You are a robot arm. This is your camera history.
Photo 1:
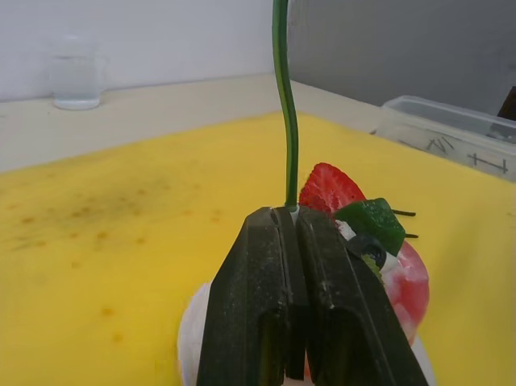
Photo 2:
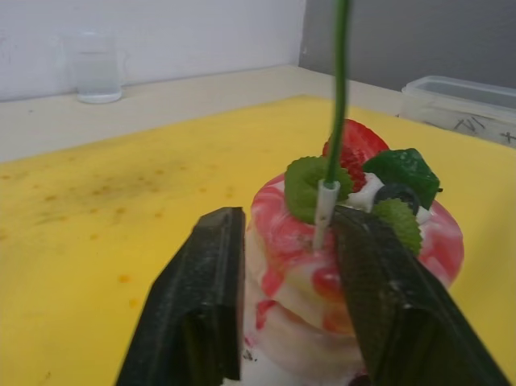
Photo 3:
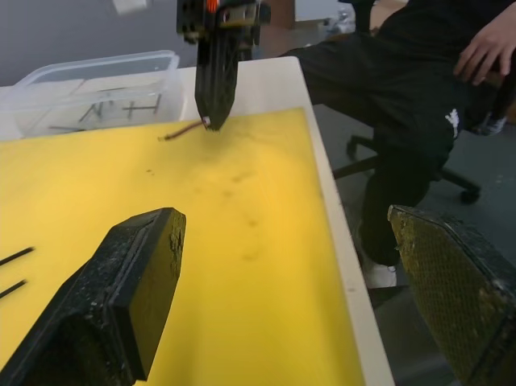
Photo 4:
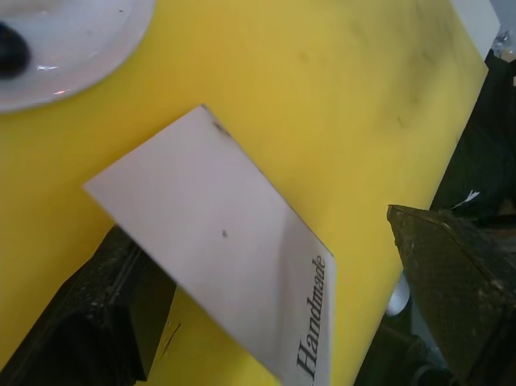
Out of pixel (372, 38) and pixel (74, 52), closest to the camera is pixel (74, 52).
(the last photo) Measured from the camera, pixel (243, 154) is 12.2 cm away.
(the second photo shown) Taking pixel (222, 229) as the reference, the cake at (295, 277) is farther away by 2.4 cm.
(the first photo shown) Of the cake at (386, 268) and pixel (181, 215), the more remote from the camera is pixel (181, 215).
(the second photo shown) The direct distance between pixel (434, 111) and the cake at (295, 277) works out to 45.9 cm.
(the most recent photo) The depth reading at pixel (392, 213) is 10.0 cm.
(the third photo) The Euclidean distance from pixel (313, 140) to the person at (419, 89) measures 64.0 cm.
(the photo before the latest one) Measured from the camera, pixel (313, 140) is 33.0 cm away.
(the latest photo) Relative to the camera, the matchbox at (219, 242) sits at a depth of 7.9 cm.
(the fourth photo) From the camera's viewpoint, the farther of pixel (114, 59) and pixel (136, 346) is pixel (114, 59).
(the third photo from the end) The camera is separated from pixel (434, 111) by 46.1 cm.
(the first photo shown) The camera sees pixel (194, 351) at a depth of 14.5 cm.
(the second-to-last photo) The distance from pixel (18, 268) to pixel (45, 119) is 30.3 cm.
